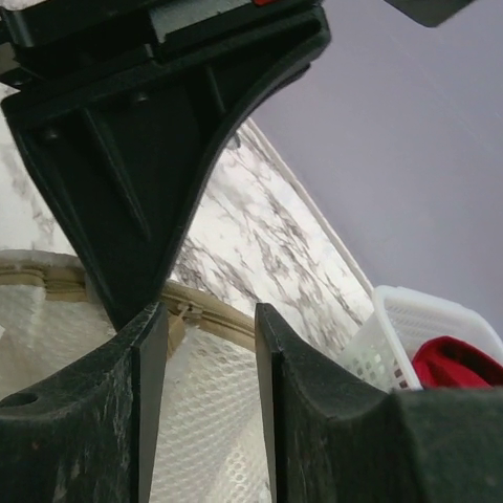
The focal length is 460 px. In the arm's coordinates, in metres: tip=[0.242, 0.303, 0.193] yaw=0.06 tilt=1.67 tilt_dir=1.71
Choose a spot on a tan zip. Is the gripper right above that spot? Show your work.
Tan zip: pixel (194, 306)
Where the gripper would land: (17, 484)
Error right in the image ≈ 0.004 m
Error up in the image ≈ 0.014 m
Image right, in the arm's axes = (cos(yaw), sin(yaw)) = (cos(0.06), sin(0.06)) = (0.998, 0.060)
Image up, in the arm's axes = (-sin(yaw), cos(yaw)) = (-0.060, 0.998)
Move = error right · image right + error up · image up = 0.004 · (0.998, 0.060) + 0.014 · (-0.060, 0.998) = (0.003, 0.014) m
New position = tip + move = (0.242, 0.303) + (0.003, 0.014) = (0.245, 0.317) m
Distance to move = √(0.003² + 0.014²) = 0.014 m
Lined up (within 0.02 m)? 0.014 < 0.02, so yes
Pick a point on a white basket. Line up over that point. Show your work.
White basket: pixel (416, 316)
Where the gripper would land: (17, 484)
Error right in the image ≈ 0.322 m
Error up in the image ≈ 0.206 m
Image right, in the arm's axes = (cos(yaw), sin(yaw)) = (cos(0.06), sin(0.06)) = (0.998, 0.060)
Image up, in the arm's axes = (-sin(yaw), cos(yaw)) = (-0.060, 0.998)
Move = error right · image right + error up · image up = 0.322 · (0.998, 0.060) + 0.206 · (-0.060, 0.998) = (0.309, 0.225) m
New position = tip + move = (0.242, 0.303) + (0.309, 0.225) = (0.551, 0.528) m
Distance to move = √(0.309² + 0.225²) = 0.382 m
Lined up before moving (within 0.02 m)? 0.382 ≥ 0.02, so no
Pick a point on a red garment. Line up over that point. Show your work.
Red garment: pixel (453, 366)
Where the gripper would land: (17, 484)
Error right in the image ≈ 0.315 m
Error up in the image ≈ 0.132 m
Image right, in the arm's axes = (cos(yaw), sin(yaw)) = (cos(0.06), sin(0.06)) = (0.998, 0.060)
Image up, in the arm's axes = (-sin(yaw), cos(yaw)) = (-0.060, 0.998)
Move = error right · image right + error up · image up = 0.315 · (0.998, 0.060) + 0.132 · (-0.060, 0.998) = (0.306, 0.151) m
New position = tip + move = (0.242, 0.303) + (0.306, 0.151) = (0.548, 0.454) m
Distance to move = √(0.306² + 0.151²) = 0.341 m
Lined up before moving (within 0.02 m)? 0.341 ≥ 0.02, so no
